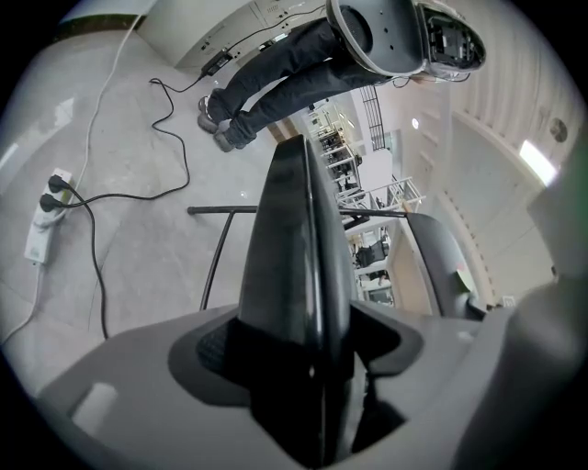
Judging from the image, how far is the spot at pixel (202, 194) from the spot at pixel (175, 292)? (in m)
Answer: ~0.338 metres
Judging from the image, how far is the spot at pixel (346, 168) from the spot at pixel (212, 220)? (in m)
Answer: ~4.563 metres
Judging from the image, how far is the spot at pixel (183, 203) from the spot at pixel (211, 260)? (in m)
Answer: ~0.206 metres
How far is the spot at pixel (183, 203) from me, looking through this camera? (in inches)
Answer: ~14.2 inches
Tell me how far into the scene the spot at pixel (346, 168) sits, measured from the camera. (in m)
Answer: ~4.035 metres
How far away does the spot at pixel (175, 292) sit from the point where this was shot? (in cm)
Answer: ~27.9 centimetres
